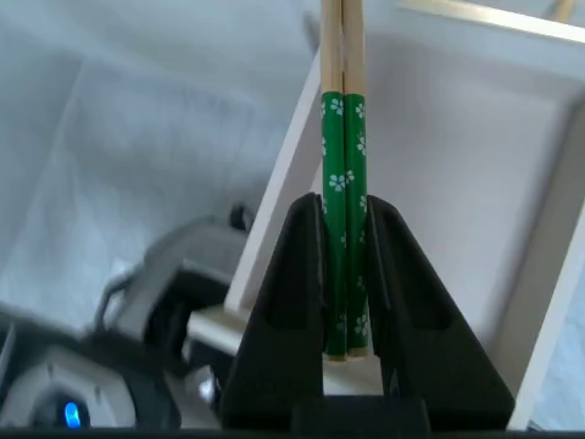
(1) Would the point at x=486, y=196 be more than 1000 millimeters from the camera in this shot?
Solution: No.
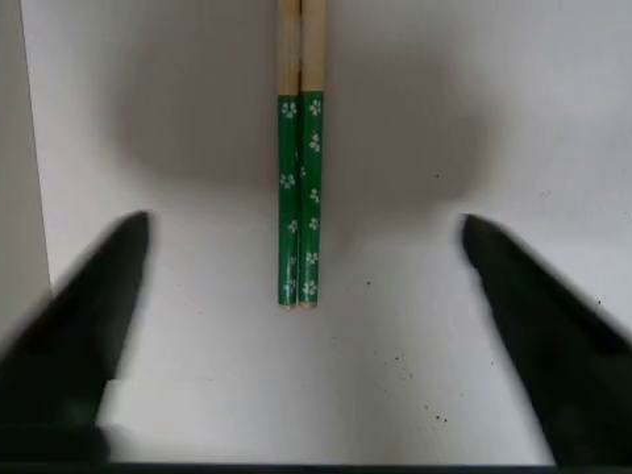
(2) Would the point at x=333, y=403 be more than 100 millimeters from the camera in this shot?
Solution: Yes.
